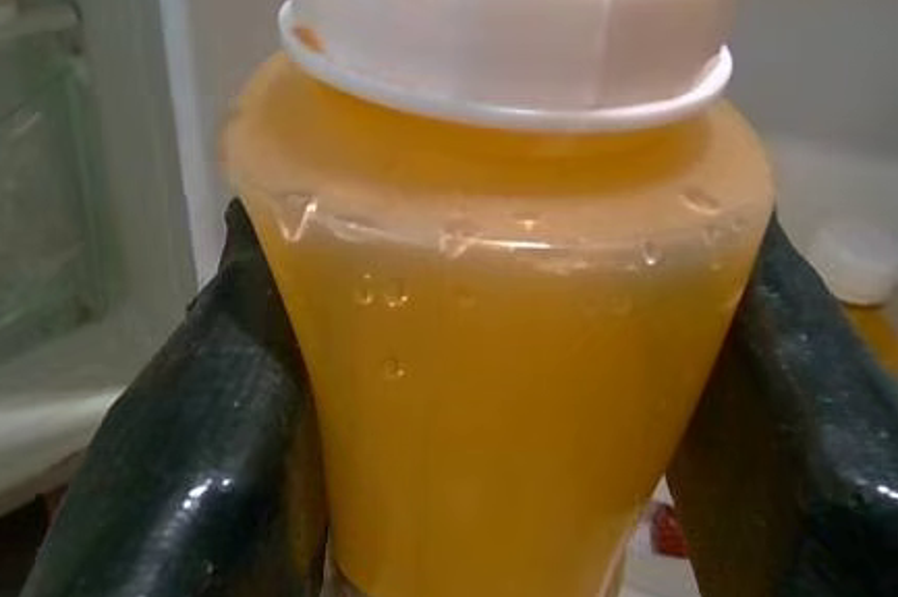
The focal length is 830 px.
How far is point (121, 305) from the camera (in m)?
0.489
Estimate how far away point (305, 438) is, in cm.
6.3
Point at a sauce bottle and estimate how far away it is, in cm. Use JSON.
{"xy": [496, 173], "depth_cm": 5.9}
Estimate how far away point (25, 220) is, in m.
0.472
